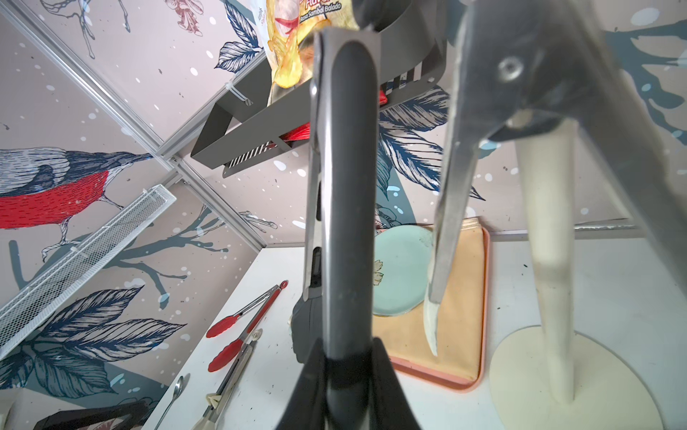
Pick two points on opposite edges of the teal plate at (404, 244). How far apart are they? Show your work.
Physical size ≈ 18.5 cm
Edge pixels: (401, 314), (404, 225)
Size in pixels = √((404 − 401)² + (314 − 225)²) = 89 px
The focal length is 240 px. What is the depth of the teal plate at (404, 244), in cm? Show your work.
Distance from the camera = focal length × physical size ÷ size in pixels = 240 × 18.5 ÷ 89 = 49.9 cm
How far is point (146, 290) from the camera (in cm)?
67.5
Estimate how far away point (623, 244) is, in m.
0.33
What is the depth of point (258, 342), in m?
0.58
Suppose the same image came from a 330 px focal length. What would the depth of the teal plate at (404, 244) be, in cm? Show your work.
Distance from the camera = focal length × physical size ÷ size in pixels = 330 × 18.5 ÷ 89 = 68.6 cm
